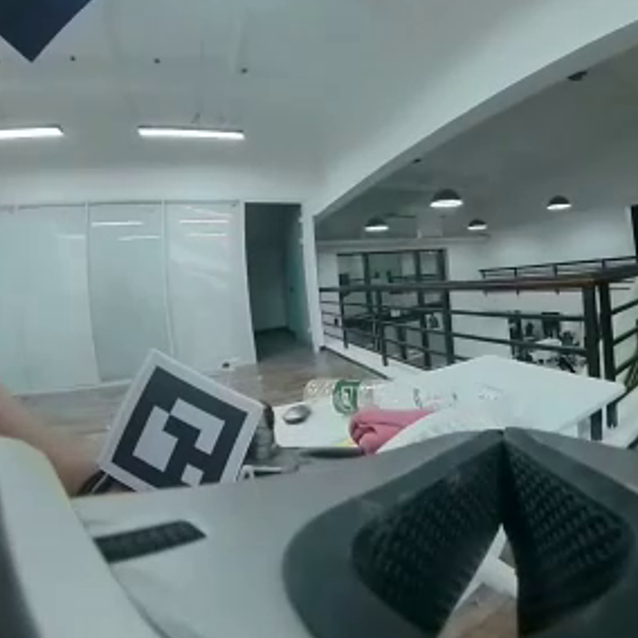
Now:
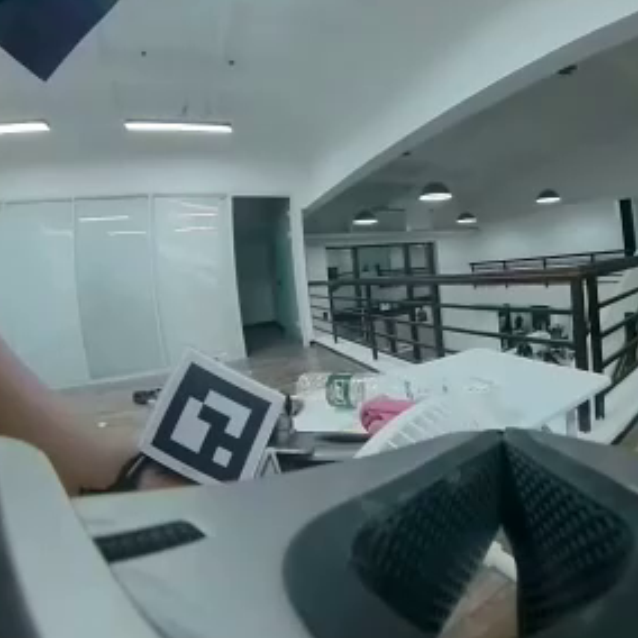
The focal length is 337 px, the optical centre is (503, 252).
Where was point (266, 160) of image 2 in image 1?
[278, 167]
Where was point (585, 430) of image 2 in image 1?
[596, 438]
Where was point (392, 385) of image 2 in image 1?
[400, 392]
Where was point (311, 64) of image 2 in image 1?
[322, 71]
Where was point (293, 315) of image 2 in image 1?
[303, 321]
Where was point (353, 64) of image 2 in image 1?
[364, 71]
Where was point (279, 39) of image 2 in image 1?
[291, 47]
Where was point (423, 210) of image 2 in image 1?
[434, 216]
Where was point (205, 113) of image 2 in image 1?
[218, 120]
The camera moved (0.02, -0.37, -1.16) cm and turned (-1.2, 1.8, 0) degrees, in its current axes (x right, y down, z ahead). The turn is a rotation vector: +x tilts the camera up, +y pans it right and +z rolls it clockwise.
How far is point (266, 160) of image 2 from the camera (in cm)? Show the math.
Match in image 1: (278, 167)
Lens distortion: too large to triangulate
Depth ≈ 405.4 cm
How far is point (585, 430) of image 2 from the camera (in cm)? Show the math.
Match in image 1: (596, 438)
Lens distortion: too large to triangulate
Depth ≈ 166.4 cm
